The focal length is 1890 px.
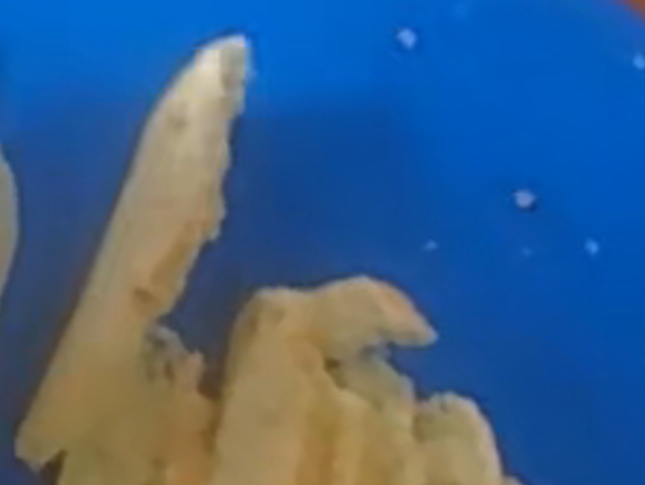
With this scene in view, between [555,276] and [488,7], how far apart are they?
50 mm

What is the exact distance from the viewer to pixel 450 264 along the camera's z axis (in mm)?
298

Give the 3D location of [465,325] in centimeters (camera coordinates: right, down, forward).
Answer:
(2.2, 1.3, 29.4)

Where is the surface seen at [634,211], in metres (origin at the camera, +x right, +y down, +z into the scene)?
(0.049, -0.005, 0.302)

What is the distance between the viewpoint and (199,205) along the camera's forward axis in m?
0.282

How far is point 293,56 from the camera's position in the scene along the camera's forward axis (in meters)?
0.312

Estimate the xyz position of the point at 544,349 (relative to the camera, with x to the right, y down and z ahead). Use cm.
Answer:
(3.4, 1.6, 29.3)

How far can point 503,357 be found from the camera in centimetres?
29.2

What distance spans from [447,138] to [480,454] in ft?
0.199

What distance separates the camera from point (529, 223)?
30.1cm

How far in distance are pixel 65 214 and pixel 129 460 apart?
0.139ft

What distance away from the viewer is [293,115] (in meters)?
0.307

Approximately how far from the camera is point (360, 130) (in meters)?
0.307

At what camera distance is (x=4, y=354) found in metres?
0.282

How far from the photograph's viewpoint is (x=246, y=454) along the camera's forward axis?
26.4 cm

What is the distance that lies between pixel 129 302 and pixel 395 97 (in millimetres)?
62
